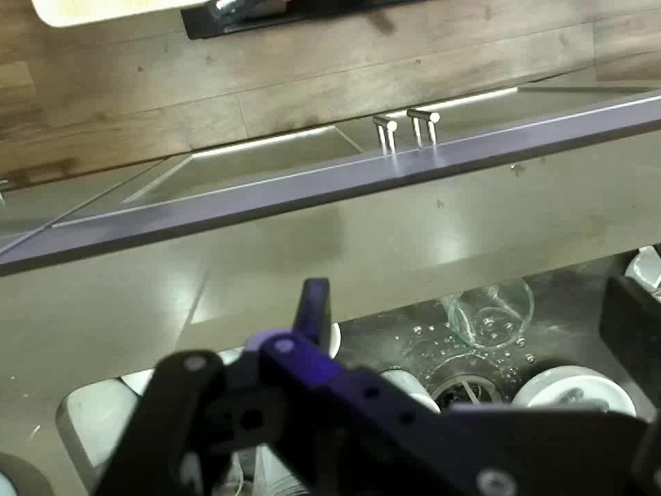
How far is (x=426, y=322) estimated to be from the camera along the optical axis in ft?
2.009

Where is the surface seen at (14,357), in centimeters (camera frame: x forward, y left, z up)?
(38.1, 22.3, -7.8)

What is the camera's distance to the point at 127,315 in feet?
1.241

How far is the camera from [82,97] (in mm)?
1201

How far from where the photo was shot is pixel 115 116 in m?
1.218

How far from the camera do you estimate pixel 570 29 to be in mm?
1229

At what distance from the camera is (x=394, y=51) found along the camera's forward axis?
1.216 meters

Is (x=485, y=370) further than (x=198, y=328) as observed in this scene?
Yes

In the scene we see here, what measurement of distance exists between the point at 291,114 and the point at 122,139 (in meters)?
0.398

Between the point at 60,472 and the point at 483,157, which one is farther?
the point at 60,472

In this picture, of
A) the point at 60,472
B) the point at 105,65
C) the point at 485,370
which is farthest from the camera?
the point at 105,65

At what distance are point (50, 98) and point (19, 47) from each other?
0.115 metres

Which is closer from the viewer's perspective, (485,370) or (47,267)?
(47,267)

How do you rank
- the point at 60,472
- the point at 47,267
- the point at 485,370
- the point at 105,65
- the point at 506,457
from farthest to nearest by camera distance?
the point at 105,65
the point at 485,370
the point at 60,472
the point at 47,267
the point at 506,457

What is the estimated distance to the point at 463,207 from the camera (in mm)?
373

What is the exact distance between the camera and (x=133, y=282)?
1.218ft

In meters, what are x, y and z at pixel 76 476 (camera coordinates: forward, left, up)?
(0.414, 0.197, -0.178)

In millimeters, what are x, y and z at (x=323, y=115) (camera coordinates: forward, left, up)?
(1250, 16, 326)

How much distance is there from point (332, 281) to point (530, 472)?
312 mm

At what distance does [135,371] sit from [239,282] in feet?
0.342

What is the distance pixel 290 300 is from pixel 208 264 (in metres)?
0.064

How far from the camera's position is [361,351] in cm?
61.6

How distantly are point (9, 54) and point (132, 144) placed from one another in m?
0.295
